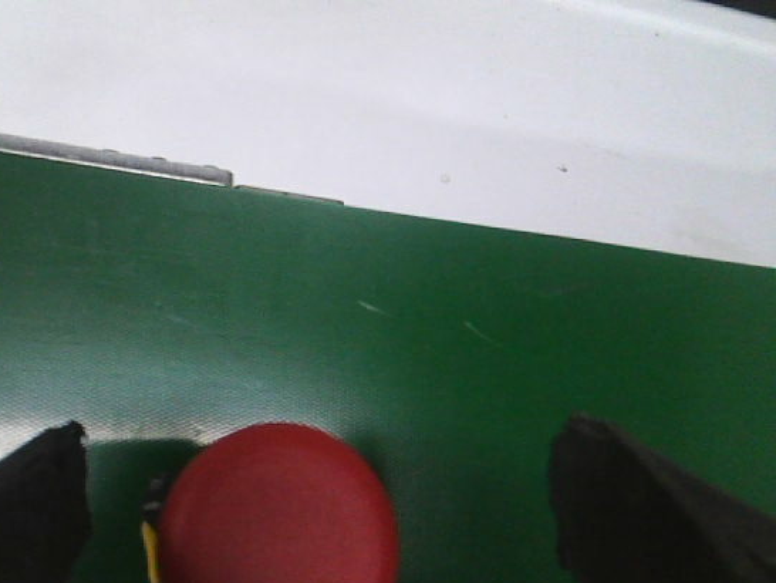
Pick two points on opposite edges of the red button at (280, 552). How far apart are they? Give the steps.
True size ≈ 4.1 cm
Edge pixels: (159, 552), (397, 552)
Apparent size = 397 - 159 = 238 px
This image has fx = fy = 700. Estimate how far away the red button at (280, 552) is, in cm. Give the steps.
Distance = focal length × true size / apparent size = 700 × 4.1 / 238 = 12.1 cm
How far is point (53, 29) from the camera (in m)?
0.270
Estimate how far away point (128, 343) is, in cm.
18.1
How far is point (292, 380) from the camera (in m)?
0.189
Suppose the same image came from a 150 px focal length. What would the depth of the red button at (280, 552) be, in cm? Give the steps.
Distance = focal length × true size / apparent size = 150 × 4.1 / 238 = 2.6 cm
